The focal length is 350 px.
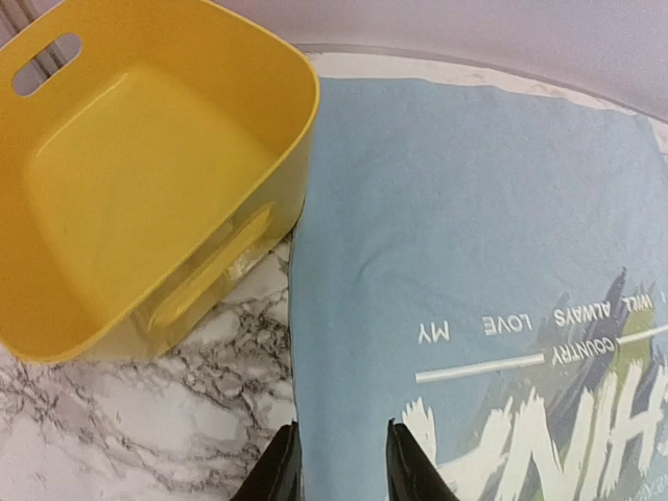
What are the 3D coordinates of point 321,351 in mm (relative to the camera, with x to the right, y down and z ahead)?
(-12, 62, 226)

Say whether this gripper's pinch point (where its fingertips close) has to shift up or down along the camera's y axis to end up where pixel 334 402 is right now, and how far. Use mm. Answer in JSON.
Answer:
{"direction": "down", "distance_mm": 40}

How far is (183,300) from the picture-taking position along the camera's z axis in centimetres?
16.4

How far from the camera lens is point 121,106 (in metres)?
0.284

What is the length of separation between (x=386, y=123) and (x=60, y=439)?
0.382 meters

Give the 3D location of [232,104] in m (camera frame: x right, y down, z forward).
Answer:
(-0.084, -0.119, 0.249)

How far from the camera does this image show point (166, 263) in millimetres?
237

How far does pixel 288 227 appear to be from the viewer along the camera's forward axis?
0.230 meters

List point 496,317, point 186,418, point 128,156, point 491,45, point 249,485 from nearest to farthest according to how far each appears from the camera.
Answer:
point 249,485
point 186,418
point 496,317
point 128,156
point 491,45

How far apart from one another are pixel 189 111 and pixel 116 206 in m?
0.108

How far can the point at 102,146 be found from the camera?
10.53 inches

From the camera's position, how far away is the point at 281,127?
0.220 metres

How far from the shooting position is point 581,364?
228mm

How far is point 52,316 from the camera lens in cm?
16.0

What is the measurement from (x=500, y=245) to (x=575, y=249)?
0.081m

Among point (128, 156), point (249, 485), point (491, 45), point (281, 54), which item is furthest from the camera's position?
point (491, 45)

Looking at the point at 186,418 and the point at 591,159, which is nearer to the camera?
the point at 186,418

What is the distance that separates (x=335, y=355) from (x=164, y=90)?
0.292m

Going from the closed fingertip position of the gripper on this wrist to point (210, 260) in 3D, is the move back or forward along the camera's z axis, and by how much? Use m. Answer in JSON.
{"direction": "forward", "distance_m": 0.055}

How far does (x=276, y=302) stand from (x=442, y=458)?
6.16 inches

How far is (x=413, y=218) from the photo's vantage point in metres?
0.263

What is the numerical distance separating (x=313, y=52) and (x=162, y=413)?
0.357 m

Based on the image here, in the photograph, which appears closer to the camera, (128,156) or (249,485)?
(249,485)

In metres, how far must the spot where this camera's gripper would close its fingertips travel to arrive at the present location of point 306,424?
0.130

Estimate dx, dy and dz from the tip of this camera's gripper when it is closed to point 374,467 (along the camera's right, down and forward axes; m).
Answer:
(0.021, 0.083, 0.108)

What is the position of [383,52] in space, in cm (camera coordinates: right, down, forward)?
(4.6, -21.9, 33.2)
